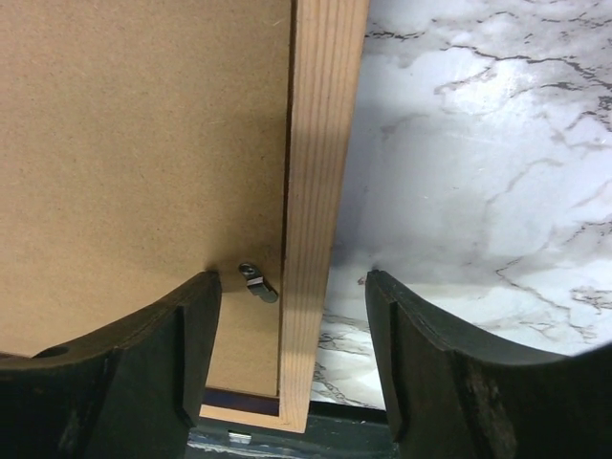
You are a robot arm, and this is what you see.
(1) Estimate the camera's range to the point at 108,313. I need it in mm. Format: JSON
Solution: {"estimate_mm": 177}
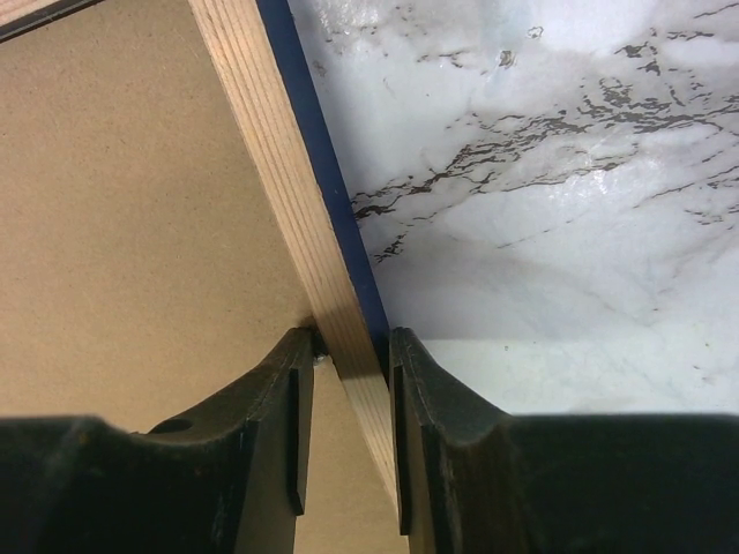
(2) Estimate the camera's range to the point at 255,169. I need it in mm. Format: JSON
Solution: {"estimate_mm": 116}
